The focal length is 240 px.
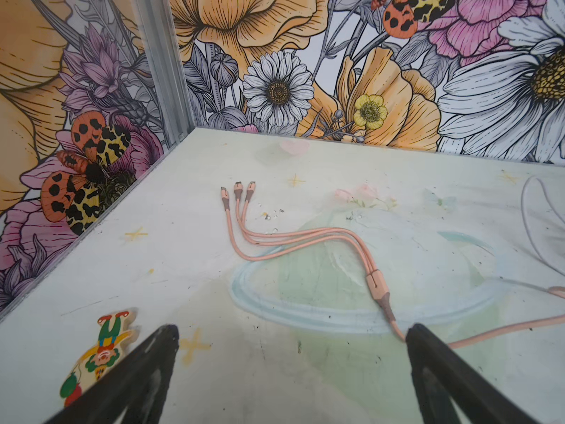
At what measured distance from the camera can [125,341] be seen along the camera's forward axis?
17.9 centimetres

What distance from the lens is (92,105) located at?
309 mm

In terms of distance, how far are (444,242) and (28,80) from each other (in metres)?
0.454

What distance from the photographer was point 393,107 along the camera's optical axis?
406 millimetres

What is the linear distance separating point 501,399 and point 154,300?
0.722 ft

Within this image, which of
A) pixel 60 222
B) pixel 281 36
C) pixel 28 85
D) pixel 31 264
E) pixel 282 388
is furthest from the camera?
pixel 281 36

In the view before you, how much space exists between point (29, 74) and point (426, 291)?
0.428 m

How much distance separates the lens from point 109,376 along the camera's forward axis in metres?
0.072

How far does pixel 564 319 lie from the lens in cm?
19.6

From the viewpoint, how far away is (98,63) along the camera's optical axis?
309 millimetres

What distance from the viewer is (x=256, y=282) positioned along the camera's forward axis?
0.722 feet

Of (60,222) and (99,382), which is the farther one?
(60,222)

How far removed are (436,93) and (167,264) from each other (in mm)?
457

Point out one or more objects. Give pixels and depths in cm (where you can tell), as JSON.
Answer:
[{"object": "clown sticker", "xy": [103, 351], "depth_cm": 17.2}, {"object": "pink three-headed cable", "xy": [377, 282]}]

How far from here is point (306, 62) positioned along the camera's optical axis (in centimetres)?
38.9

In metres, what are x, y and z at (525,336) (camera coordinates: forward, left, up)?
(0.186, -0.196, -0.094)

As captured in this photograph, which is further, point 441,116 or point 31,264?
point 441,116

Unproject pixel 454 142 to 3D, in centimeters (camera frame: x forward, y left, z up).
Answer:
(42.3, -32.0, 12.0)
